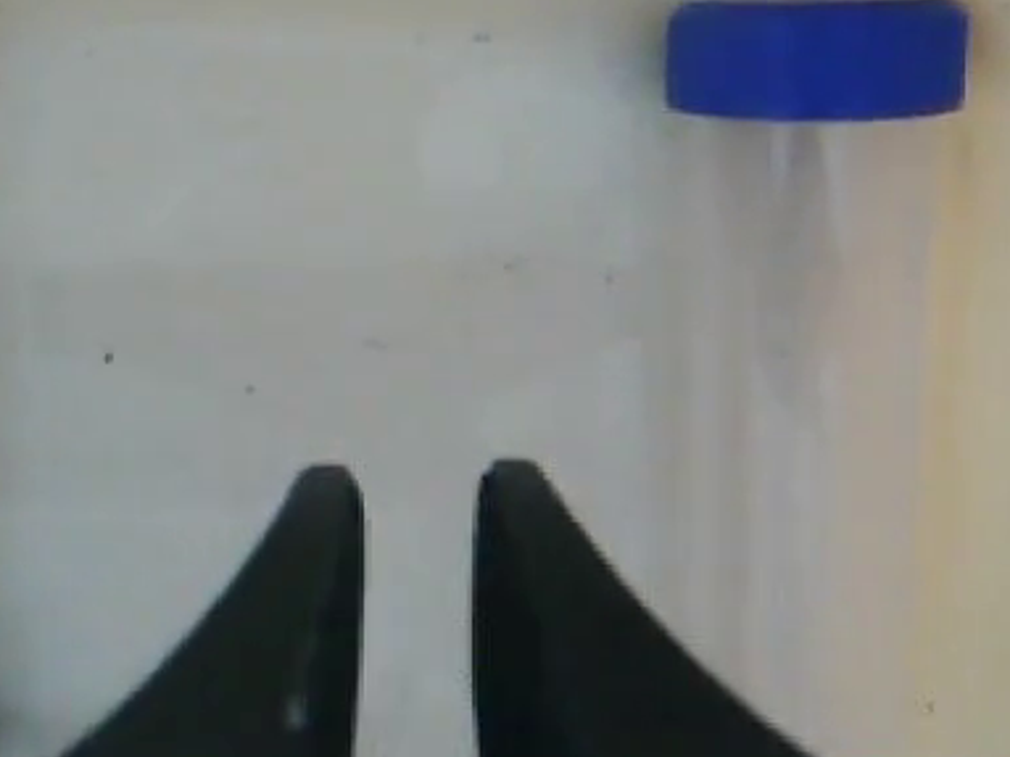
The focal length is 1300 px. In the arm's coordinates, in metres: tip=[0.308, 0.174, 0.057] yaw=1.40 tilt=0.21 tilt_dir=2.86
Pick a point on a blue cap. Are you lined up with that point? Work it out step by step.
Blue cap: pixel (742, 59)
Going straight down, the gripper lands at: (405, 383)
Gap right in the image ~ 0.038 m
Gap up in the image ~ 0.046 m
Image right, in the arm's axes = (cos(yaw), sin(yaw)) = (cos(1.40), sin(1.40)) = (0.170, 0.985)
Image up, in the arm's axes = (-sin(yaw), cos(yaw)) = (-0.985, 0.170)
Move = gap right * image right + gap up * image up = 0.038 * (0.170, 0.985) + 0.046 * (-0.985, 0.170) = (-0.039, 0.045) m
Goal = tip + move = (0.308, 0.174) + (-0.039, 0.045) = (0.269, 0.219) m
Distance to move = sqrt((-0.039)**2 + 0.045**2) = 0.060 m
Lined up (within 0.02 m)? 0.060 >= 0.02, so no
